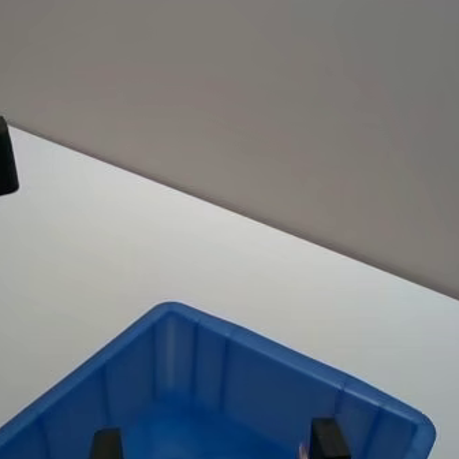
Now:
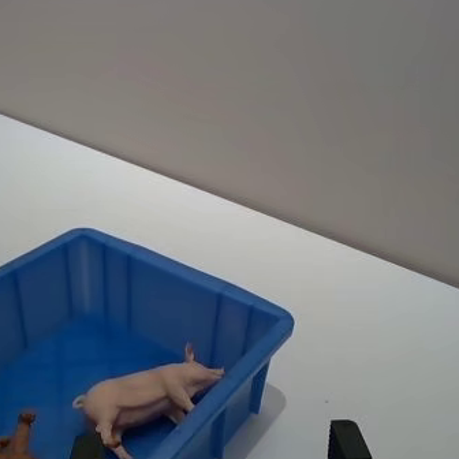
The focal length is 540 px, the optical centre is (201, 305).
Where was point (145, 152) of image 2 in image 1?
[203, 181]
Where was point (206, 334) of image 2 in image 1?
hidden
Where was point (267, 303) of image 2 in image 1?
[400, 405]
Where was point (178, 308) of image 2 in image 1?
[284, 397]
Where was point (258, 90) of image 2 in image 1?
[339, 120]
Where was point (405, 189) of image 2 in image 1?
out of view
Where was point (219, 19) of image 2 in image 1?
[296, 42]
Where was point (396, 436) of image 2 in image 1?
out of view
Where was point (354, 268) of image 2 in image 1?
[452, 320]
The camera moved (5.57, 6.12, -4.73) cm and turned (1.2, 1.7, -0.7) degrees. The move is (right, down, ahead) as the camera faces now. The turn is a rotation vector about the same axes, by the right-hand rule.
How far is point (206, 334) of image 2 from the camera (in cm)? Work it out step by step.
Match in image 1: hidden, so can't triangulate
Estimated depth ≈ 36.8 cm
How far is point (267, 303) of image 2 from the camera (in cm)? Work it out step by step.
Match in image 1: (400, 405)
Lens distortion: small
With the camera's turn undone = (400, 405) rotated by (-1.2, -1.7, 0.7) degrees = (381, 418)
Shift in y = 418 - 303 = 115 px
Pixels from centre = 418 - 305 = 113 px
Depth = (focal length · move down - pixels from centre · move ahead) / shift = (540 · 6.12 - 113 · (-4.73)) / 115 = (3304.8 - (-534.49)) / 115 = 3839.29 / 115 = 33.4 cm
